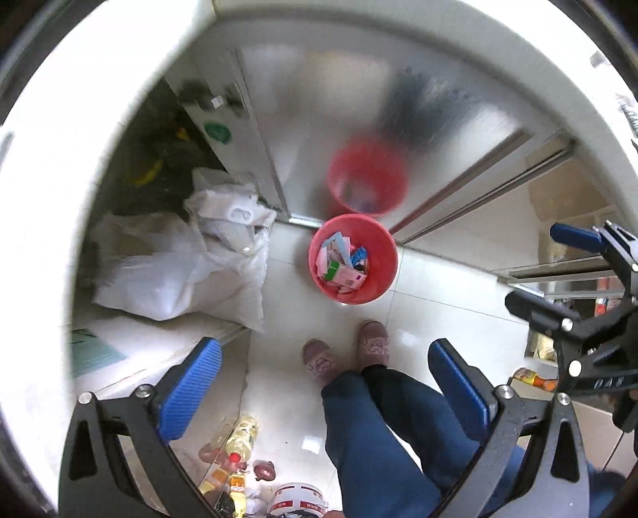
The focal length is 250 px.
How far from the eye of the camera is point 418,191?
1.243ft

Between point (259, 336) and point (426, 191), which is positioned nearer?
point (426, 191)

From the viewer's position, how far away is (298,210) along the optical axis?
65.1cm

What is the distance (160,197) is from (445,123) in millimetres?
437

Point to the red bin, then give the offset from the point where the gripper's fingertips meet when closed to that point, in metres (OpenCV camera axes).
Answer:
[353,259], offset (0.097, -0.057, 0.583)

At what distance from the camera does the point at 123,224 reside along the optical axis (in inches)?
10.54

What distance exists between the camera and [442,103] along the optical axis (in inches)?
6.67

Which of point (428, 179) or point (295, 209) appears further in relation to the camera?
point (295, 209)

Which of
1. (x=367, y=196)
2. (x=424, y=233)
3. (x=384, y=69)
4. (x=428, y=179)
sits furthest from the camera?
(x=424, y=233)

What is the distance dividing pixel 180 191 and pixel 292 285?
1.567ft

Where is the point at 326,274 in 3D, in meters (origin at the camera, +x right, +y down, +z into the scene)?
(0.017, 0.021, 0.697)

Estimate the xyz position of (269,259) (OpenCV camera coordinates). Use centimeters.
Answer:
(-16.7, -2.3, 78.7)

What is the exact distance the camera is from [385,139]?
0.857ft

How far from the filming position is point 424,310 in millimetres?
805

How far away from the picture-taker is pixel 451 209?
402 millimetres

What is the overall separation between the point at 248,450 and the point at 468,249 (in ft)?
3.082

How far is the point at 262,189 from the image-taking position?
0.517 metres

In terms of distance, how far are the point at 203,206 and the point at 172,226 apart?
75 millimetres
